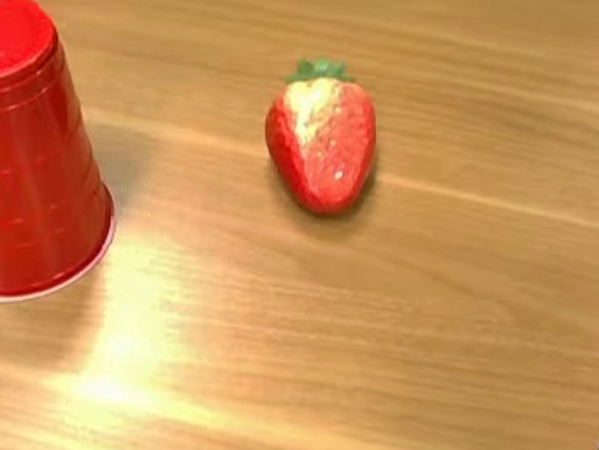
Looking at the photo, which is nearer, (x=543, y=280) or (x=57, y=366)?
(x=57, y=366)

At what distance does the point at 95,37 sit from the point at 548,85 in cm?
30.8

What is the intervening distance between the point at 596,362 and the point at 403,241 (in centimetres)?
11.0

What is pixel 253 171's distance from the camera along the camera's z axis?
38.5cm

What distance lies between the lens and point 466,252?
371mm

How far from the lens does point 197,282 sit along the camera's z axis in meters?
0.33

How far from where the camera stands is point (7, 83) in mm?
246

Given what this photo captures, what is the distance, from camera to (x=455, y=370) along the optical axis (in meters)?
0.32

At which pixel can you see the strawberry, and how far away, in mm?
(324, 139), 353 mm

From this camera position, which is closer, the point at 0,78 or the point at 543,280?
the point at 0,78

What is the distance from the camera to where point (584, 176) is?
0.42 meters

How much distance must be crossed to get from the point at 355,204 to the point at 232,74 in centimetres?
12.4

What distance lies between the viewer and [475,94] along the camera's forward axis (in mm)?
461

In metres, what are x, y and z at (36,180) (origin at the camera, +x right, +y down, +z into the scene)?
(-0.108, -0.018, 0.277)

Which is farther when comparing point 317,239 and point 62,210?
point 317,239

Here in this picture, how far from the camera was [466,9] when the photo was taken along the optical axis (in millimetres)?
526

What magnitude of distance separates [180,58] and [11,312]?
0.670ft

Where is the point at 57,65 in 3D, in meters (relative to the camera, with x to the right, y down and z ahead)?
(-0.096, -0.063, 0.266)
